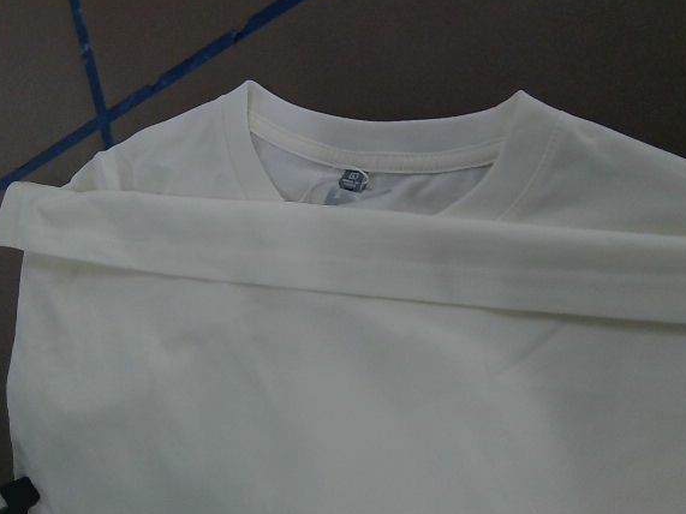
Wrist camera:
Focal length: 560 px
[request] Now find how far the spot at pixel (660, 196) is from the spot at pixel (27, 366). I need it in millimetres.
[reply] 376 millimetres
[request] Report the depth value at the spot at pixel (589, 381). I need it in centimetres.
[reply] 22.3 centimetres
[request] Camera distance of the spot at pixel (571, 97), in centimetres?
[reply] 27.0 centimetres
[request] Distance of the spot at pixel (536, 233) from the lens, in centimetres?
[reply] 22.1 centimetres
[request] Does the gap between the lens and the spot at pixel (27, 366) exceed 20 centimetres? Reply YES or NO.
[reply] YES
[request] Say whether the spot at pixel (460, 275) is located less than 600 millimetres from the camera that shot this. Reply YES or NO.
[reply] YES
